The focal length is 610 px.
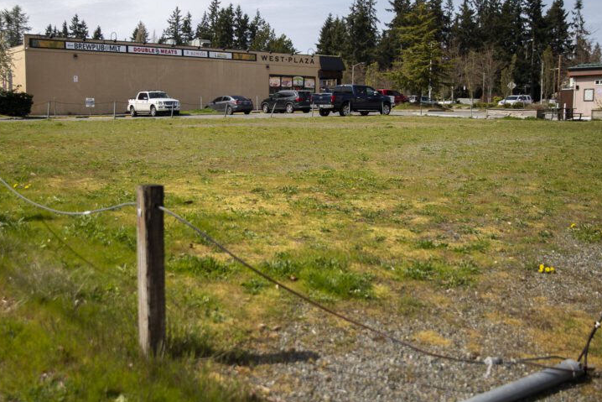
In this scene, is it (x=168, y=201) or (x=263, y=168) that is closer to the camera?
(x=168, y=201)

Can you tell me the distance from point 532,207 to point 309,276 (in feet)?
17.7

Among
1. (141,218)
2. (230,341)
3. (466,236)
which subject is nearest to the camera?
(141,218)

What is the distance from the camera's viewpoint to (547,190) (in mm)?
11521

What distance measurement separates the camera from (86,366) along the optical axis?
3.86 meters

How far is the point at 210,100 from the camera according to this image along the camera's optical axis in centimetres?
5452

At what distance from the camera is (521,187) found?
460 inches

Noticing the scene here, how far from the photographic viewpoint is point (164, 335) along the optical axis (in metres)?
3.99

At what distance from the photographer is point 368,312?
5.37 m

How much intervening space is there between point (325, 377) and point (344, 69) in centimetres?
6483

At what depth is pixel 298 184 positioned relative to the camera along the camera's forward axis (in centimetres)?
1141

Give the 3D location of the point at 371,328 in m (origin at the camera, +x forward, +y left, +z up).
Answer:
(4.89, -0.55, -1.01)

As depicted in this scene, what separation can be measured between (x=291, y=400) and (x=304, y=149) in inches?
544

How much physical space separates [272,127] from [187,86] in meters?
29.6

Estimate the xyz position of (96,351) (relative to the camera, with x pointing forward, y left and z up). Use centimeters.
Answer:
(405, 138, -101)

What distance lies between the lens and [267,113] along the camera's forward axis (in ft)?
145

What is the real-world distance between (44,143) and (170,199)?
10.4 meters

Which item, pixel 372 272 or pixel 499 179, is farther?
pixel 499 179

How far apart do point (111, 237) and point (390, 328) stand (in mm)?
3462

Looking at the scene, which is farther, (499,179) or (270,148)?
(270,148)

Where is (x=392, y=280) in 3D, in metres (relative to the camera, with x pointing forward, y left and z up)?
(6.22, -0.92, -0.80)

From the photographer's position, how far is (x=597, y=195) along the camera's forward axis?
11.2 m

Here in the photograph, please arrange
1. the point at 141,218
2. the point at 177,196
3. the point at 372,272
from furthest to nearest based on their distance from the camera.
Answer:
the point at 177,196 > the point at 372,272 > the point at 141,218
